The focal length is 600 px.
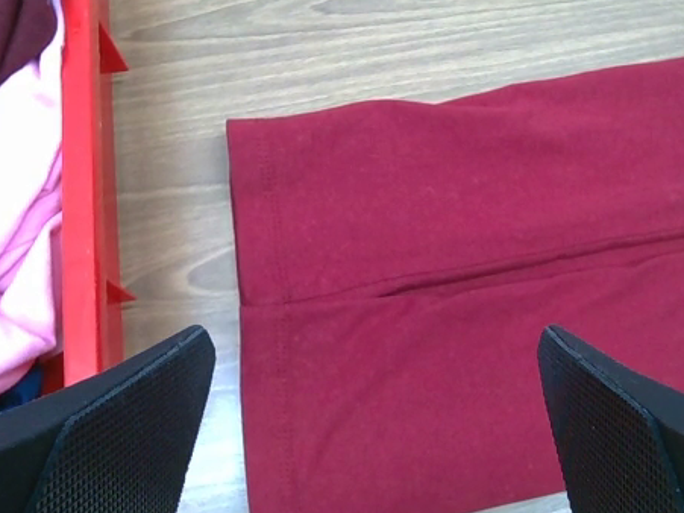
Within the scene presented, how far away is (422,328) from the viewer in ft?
1.048

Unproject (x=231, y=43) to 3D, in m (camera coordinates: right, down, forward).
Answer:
(-0.070, -0.135, 0.387)

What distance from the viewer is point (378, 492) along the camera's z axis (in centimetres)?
29.3

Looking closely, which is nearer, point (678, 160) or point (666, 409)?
point (666, 409)

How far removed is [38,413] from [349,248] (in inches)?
9.60

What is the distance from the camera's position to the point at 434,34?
0.385 m

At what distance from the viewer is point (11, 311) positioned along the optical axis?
0.920 feet

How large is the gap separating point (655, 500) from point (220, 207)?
301 mm

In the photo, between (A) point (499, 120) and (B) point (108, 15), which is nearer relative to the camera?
(A) point (499, 120)

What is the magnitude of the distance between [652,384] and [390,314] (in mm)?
225

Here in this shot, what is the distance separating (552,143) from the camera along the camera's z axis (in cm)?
35.2

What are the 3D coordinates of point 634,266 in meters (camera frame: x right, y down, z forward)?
(0.167, 0.006, 0.325)

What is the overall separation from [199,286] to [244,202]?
53 millimetres

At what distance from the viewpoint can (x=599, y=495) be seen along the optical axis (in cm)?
10.3

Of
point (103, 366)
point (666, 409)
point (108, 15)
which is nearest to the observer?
point (666, 409)

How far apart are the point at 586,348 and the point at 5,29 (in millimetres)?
289

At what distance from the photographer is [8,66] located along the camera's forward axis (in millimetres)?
291

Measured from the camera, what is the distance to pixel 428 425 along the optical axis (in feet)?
0.996

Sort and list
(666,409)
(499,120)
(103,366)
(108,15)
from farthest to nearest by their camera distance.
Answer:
(108,15)
(499,120)
(103,366)
(666,409)

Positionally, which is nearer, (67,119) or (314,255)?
(67,119)

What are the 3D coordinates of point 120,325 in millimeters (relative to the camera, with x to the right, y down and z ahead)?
(-116, 37, 323)

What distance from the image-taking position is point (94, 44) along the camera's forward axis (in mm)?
305
